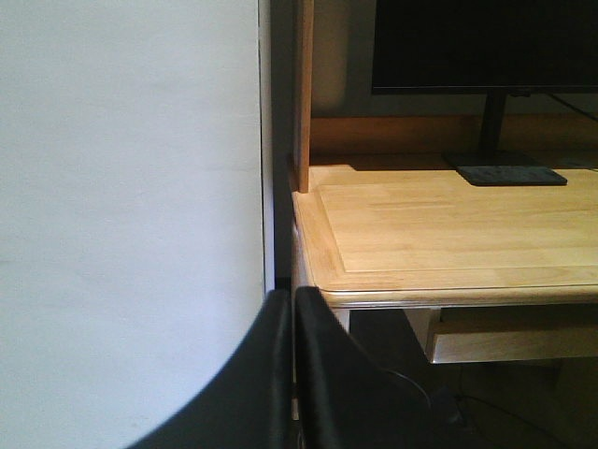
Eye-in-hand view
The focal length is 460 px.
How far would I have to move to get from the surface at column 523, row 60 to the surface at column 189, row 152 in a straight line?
about 23.4 inches
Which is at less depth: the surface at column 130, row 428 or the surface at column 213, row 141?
the surface at column 213, row 141
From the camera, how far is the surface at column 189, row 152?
about 29.5 inches
